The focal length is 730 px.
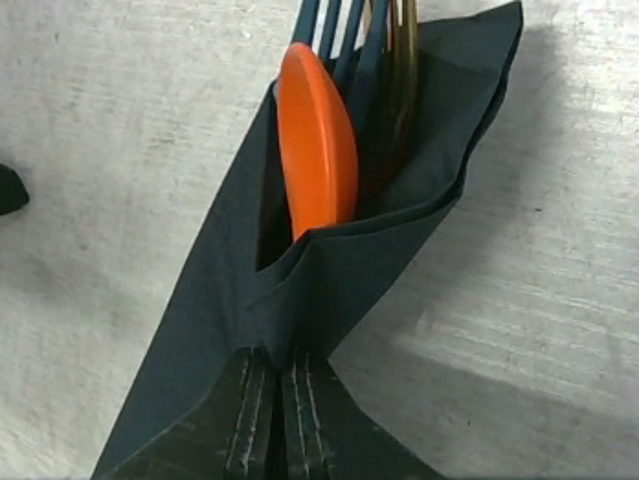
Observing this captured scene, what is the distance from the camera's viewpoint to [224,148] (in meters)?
0.19

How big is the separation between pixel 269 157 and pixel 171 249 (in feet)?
0.19

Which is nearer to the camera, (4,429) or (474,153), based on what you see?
(474,153)

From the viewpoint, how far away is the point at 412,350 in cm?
16.7

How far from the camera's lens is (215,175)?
19.3cm

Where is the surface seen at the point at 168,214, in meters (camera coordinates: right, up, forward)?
(-0.043, 0.007, 0.202)

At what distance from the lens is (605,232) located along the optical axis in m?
0.14

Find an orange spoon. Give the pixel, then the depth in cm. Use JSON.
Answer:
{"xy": [318, 166], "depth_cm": 13.3}

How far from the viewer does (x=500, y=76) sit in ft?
0.47

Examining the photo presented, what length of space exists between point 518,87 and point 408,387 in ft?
0.23

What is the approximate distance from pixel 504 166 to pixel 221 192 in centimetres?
6.2

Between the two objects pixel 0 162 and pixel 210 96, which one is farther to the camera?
pixel 0 162

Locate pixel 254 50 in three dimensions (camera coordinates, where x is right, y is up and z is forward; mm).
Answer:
(-17, 48, 184)

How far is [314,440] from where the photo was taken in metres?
0.09

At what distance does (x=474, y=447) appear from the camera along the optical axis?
16.1 cm

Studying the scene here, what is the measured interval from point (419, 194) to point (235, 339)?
0.164ft

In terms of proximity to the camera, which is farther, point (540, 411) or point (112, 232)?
point (112, 232)

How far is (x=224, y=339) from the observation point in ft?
0.52
